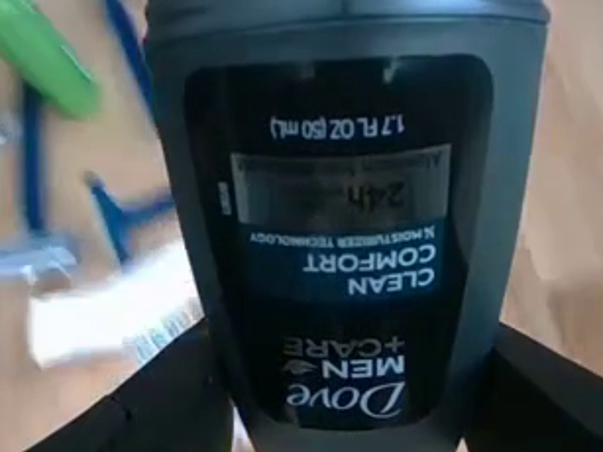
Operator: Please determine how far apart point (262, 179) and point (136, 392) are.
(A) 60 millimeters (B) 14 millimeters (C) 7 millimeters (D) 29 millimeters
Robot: (D) 29 millimeters
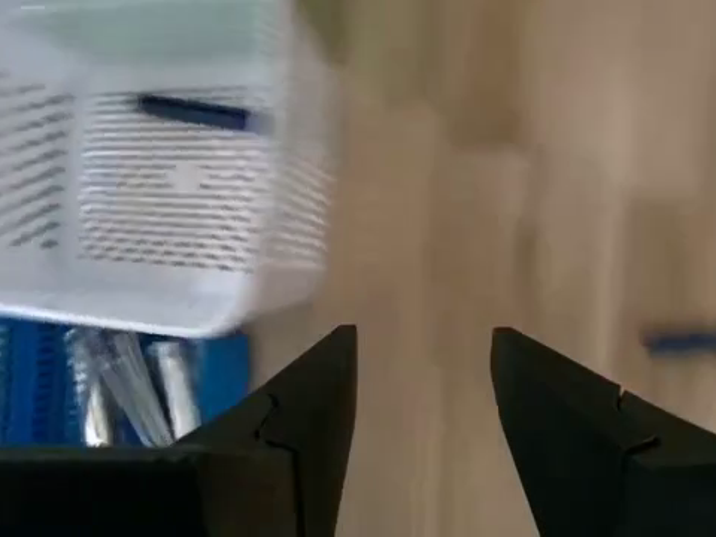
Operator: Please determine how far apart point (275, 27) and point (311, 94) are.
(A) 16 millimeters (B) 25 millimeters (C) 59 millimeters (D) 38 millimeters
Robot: (D) 38 millimeters
